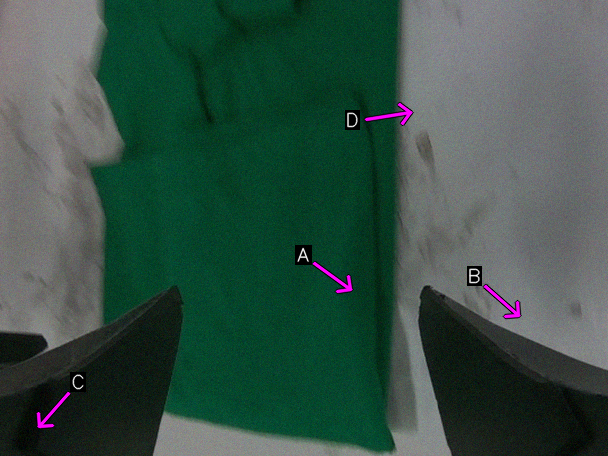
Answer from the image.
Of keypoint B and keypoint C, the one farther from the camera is keypoint B.
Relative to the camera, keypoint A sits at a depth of 21.6 centimetres.
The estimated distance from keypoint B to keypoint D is 10.8 centimetres.
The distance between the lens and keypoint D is 21.7 centimetres.
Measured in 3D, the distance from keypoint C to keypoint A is 16.1 centimetres.
